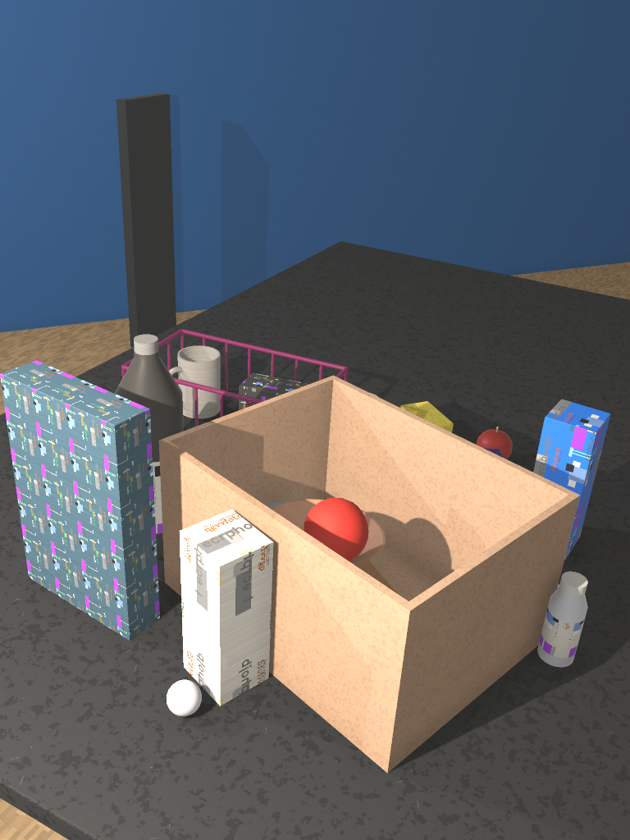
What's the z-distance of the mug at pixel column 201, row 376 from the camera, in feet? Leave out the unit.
4.8
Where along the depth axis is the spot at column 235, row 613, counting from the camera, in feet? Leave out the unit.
2.9
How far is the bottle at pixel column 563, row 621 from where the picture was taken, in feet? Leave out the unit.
3.2
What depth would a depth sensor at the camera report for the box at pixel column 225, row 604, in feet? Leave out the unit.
2.8
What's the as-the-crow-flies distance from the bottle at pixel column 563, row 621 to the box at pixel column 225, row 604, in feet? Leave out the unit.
1.3
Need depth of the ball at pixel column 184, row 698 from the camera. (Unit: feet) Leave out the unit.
2.9
